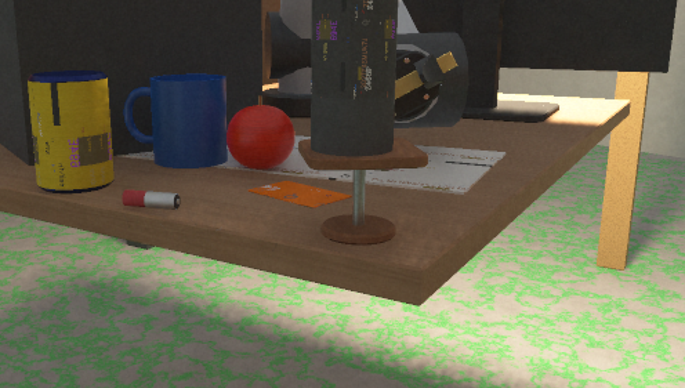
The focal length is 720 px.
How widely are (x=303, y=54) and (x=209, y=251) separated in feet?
1.964

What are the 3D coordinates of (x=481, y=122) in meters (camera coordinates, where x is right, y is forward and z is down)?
(0.201, 1.085, -0.106)

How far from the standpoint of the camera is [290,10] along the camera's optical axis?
1.074 metres

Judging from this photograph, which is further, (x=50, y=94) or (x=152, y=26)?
(x=152, y=26)

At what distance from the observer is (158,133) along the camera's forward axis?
2.474 ft

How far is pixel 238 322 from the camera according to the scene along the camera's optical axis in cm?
185.0

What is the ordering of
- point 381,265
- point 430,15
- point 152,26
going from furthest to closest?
point 430,15, point 152,26, point 381,265

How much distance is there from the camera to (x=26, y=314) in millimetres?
1849

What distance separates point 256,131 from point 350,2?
0.263 meters

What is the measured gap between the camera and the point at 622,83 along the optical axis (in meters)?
2.185

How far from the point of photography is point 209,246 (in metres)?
0.566

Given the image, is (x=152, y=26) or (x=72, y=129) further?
(x=152, y=26)

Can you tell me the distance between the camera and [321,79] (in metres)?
0.500

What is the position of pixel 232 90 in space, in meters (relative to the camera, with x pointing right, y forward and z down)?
(-0.138, 0.888, -0.130)

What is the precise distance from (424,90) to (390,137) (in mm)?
181

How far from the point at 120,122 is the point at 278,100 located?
348 millimetres

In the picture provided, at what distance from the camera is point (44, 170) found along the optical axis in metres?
0.647
